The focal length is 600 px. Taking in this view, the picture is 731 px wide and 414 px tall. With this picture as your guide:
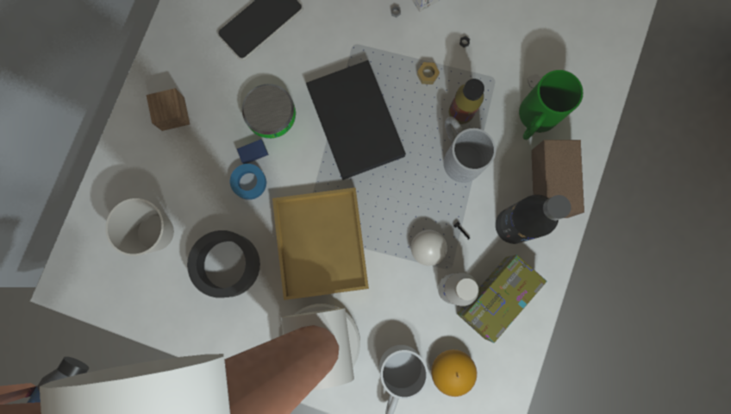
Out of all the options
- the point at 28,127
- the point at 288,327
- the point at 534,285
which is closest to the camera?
the point at 288,327

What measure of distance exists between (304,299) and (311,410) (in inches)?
29.76

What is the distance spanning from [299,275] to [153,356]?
86.1 centimetres

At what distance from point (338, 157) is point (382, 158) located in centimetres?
7.1

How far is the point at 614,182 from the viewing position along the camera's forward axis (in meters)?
1.68

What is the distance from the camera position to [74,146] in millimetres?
1100

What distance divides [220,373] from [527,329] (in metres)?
0.72

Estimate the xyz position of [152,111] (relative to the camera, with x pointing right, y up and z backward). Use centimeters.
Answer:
(-34.0, 15.2, -94.9)

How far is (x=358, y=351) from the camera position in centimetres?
91.4

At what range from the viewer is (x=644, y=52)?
5.685ft

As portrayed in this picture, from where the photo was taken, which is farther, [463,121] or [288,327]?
[463,121]

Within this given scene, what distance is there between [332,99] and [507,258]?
380mm

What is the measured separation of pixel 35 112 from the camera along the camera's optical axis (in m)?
0.96

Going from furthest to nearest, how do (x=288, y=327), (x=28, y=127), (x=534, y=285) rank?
(x=28, y=127) > (x=534, y=285) > (x=288, y=327)

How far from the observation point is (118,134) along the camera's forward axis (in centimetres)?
99.3

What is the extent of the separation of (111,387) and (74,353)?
1532mm

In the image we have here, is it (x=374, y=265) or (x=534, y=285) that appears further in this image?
(x=374, y=265)

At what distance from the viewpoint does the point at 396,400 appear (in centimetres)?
86.8

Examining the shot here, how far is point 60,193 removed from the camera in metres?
1.11

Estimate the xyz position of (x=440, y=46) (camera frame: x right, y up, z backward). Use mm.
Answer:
(127, 274, -1014)

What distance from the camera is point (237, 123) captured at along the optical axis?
3.266ft

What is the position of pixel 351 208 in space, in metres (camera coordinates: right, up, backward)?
(-0.023, -0.002, -0.973)
